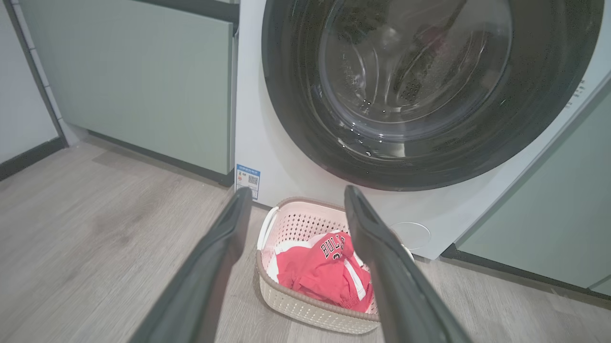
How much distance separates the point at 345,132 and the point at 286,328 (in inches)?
16.77

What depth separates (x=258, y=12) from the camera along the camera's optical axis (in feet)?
1.306

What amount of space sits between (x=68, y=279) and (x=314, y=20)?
0.706 m

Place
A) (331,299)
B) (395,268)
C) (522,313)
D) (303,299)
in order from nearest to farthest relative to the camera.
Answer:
(395,268)
(303,299)
(331,299)
(522,313)

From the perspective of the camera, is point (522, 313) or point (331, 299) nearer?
point (331, 299)

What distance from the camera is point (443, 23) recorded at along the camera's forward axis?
0.354 metres

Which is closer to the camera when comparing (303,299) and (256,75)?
(303,299)

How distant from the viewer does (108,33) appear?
50.2 centimetres

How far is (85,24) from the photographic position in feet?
1.644

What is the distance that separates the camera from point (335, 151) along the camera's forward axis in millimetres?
484

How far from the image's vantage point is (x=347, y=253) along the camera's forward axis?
0.468 metres

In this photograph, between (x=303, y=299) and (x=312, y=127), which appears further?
(x=312, y=127)

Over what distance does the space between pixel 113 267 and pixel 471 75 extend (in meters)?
0.808

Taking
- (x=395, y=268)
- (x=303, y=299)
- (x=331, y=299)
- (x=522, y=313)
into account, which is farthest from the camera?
(x=522, y=313)

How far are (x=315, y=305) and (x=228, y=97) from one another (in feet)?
1.508

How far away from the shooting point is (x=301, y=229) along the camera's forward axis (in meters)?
0.601

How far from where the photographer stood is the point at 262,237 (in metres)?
0.440

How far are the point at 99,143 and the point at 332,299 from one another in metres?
0.945

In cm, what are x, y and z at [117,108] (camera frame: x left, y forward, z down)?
(52.1, 62.5, -19.9)

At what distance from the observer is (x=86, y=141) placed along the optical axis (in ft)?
2.622

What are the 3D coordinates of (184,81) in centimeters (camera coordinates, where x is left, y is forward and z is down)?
(27.6, 52.7, -22.8)

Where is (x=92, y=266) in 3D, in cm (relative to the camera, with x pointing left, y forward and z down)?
(47.3, 49.3, 19.0)

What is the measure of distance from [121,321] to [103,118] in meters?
0.564
